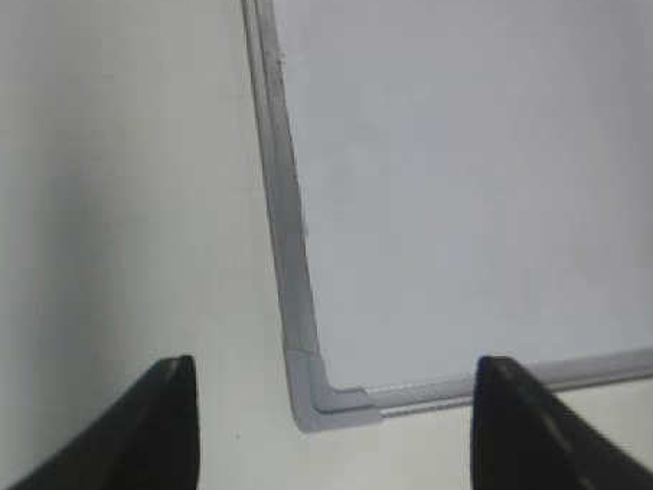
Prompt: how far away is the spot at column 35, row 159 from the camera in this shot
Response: The estimated depth of the spot at column 35, row 159 from the camera is 42.6cm.

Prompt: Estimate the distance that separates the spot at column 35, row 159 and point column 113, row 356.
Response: From the spot at column 35, row 159 to point column 113, row 356 it is 12.9cm.

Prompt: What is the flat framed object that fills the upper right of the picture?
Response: It looks like a whiteboard with a grey frame.

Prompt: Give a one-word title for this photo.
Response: Whiteboard

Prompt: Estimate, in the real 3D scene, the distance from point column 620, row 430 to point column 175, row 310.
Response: The actual distance between point column 620, row 430 and point column 175, row 310 is close to 27.4cm.

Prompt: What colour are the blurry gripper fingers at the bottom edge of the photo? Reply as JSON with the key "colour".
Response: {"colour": "black"}

